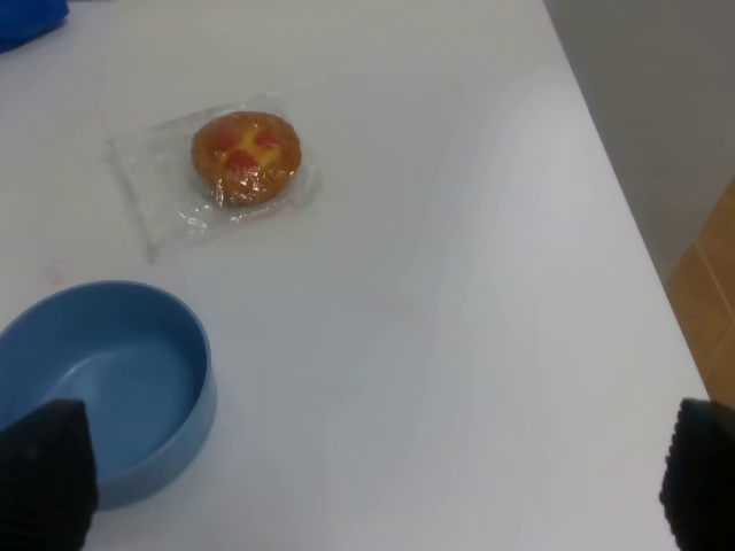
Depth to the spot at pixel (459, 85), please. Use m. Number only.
0.559
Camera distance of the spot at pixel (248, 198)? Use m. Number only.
0.457
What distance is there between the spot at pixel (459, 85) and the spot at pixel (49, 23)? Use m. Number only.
0.340
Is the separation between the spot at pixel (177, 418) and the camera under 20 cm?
no
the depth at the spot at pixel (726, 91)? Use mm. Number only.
851
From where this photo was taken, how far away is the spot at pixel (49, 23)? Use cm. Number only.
57.3
